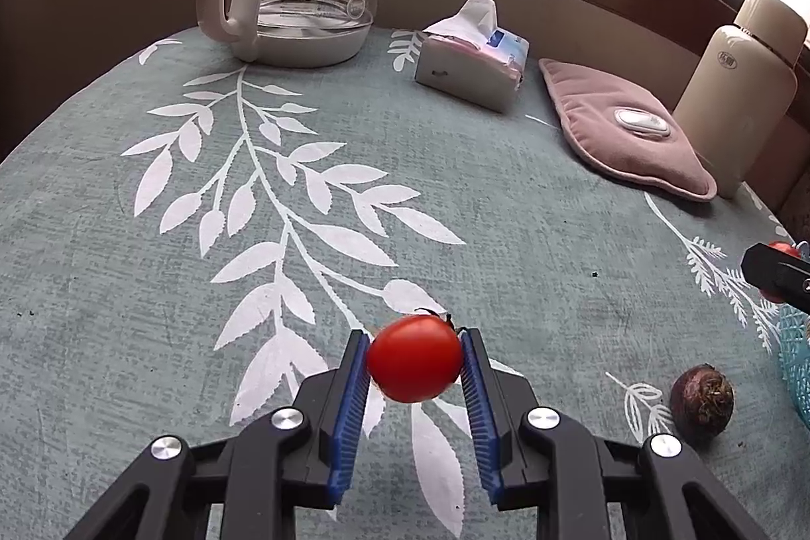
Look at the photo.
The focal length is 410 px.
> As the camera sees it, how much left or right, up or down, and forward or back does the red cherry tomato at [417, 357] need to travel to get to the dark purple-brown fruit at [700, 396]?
139 millimetres right, 46 millimetres down, 48 millimetres forward
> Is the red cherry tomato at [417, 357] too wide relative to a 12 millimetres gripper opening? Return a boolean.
true
